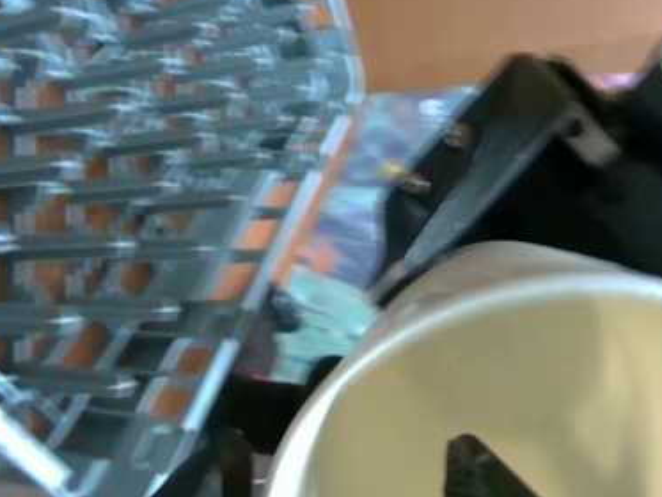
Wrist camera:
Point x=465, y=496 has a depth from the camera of 0.079 metres.
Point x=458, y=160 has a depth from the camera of 0.163 metres.
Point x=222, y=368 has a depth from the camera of 0.366 metres.
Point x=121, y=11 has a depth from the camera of 0.416 metres.
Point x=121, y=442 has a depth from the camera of 0.333 metres.
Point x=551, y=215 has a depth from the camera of 0.165 metres.
